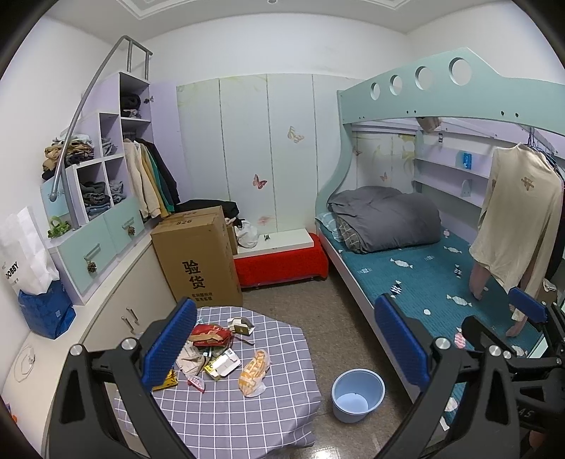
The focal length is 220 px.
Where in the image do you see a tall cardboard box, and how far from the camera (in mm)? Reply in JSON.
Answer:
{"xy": [198, 258], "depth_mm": 1250}

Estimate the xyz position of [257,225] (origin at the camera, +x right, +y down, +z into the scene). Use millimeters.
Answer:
(-245, -99, 1974)

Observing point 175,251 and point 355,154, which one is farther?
point 355,154

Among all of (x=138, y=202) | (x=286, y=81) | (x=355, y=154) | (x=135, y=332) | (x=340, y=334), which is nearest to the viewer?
(x=135, y=332)

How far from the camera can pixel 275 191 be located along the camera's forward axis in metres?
1.875

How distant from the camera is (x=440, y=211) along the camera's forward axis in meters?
1.726

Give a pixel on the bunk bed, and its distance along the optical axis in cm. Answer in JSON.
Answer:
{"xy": [424, 275], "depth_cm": 114.2}

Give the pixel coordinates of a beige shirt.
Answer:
[519,219]

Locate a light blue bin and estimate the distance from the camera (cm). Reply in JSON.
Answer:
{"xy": [357, 394], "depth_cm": 86.1}

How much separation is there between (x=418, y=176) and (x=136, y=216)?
253.8 centimetres

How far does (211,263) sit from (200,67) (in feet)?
5.282

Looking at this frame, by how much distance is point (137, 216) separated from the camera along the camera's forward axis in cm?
115.3

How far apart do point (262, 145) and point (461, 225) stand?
1893 mm

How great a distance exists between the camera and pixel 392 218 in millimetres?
1411

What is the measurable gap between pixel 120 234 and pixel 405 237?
1.851 m

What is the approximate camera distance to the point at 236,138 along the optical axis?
1.635 meters

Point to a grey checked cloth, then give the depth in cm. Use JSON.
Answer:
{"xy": [247, 417], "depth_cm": 36.1}

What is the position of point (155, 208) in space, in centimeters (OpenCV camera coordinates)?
(-85.8, -18.3, 126.1)

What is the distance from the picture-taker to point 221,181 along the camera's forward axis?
1762mm

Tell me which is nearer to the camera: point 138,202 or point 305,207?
point 138,202

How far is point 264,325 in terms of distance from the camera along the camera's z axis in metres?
0.636

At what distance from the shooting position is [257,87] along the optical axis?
4.844 ft

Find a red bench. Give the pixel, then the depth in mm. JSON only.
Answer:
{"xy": [283, 265], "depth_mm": 1759}
